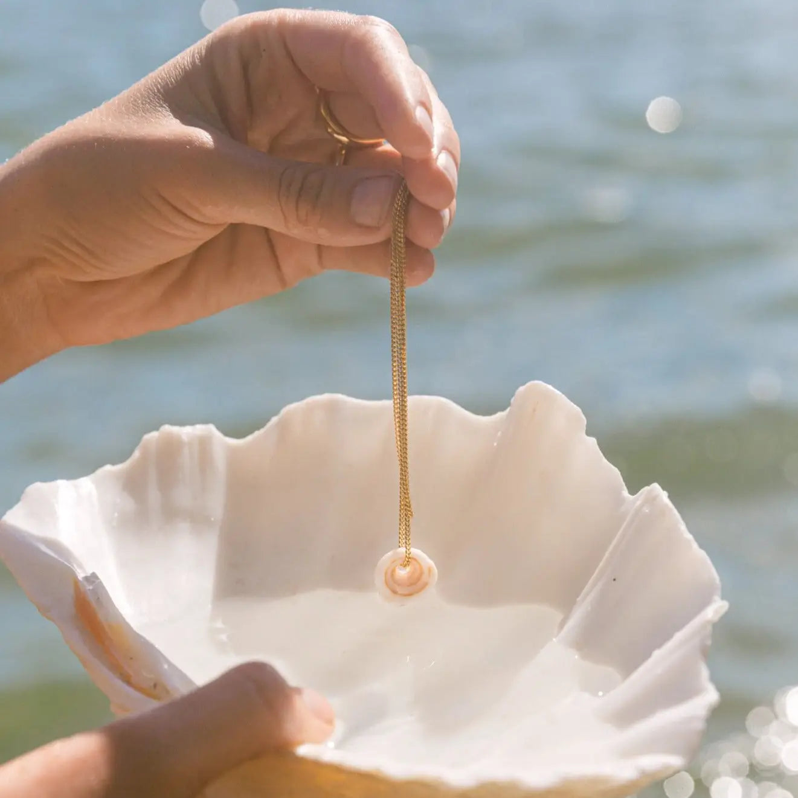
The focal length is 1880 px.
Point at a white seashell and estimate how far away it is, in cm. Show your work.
Position in the image: (403, 576)
Edge pixels: (374, 582), (437, 569)
Size in pixels = sqrt((437 - 374)^2 + (582 - 569)^2) = 64 px
Physical size: about 1.7 cm
Distance = focal length * physical size / size in pixels = 1880 * 1.7 / 64 = 49.9 cm
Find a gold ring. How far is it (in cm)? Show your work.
Position in the image: (341, 129)
Edge pixels: (316, 87), (358, 146)
Size in pixels = sqrt((358 - 316)^2 + (146 - 87)^2) = 72 px
Physical size: about 2.1 cm
Distance = focal length * physical size / size in pixels = 1880 * 2.1 / 72 = 54.8 cm
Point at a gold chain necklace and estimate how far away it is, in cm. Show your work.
Position in the image: (400, 359)
Edge pixels: (400, 186), (404, 566)
Size in pixels = sqrt((404 - 400)^2 + (566 - 186)^2) = 380 px
Physical size: about 10.0 cm
Distance = focal length * physical size / size in pixels = 1880 * 10.0 / 380 = 49.5 cm
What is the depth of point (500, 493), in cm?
52.4
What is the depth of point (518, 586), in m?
0.508
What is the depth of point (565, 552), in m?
0.500
